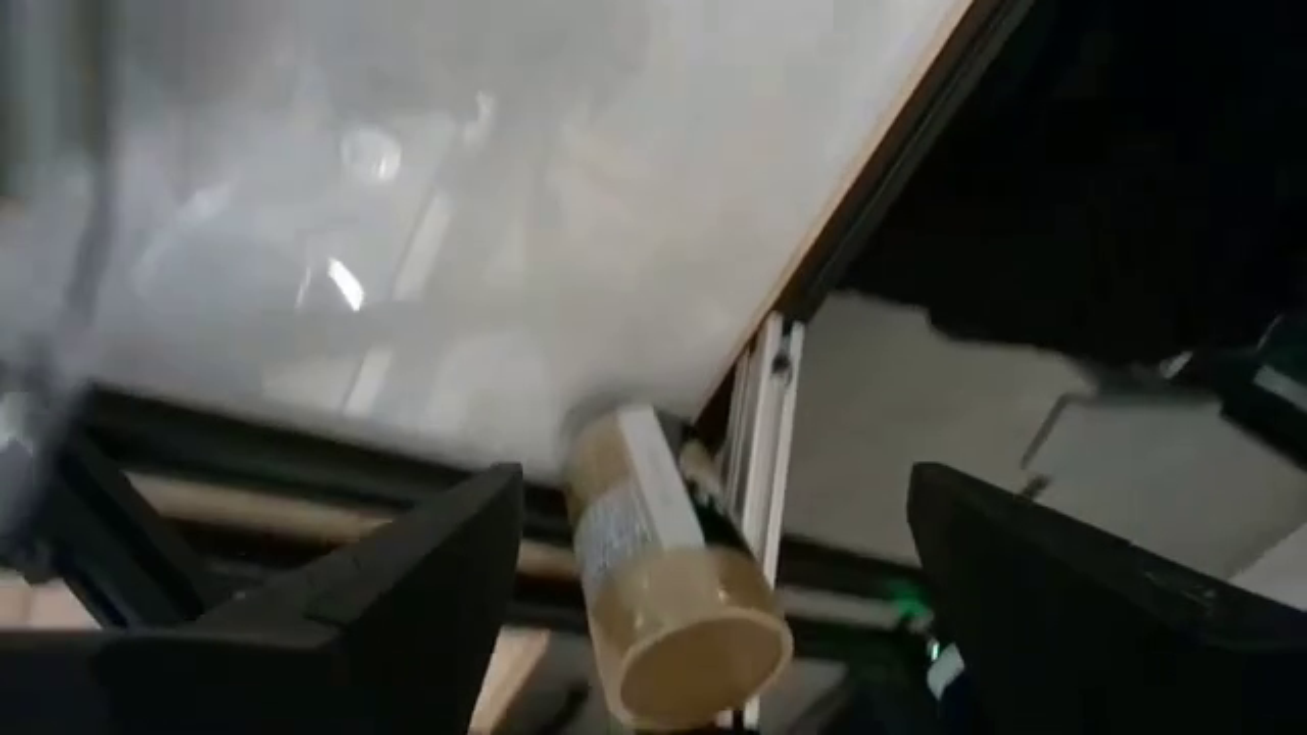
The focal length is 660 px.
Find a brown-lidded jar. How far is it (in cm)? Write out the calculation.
Pixel: (658, 572)
Edges: (586, 604), (736, 529)
Apparent size = √((736 − 586)² + (604 − 529)²) = 168 px
Real size ≈ 5.2 cm
Distance = focal length × real size ÷ apparent size = 660 × 5.2 ÷ 168 = 20.4 cm
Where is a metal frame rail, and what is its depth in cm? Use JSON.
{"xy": [760, 437], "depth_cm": 25.6}
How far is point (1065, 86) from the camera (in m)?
0.241
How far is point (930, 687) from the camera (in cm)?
40.5
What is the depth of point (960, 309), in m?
0.296
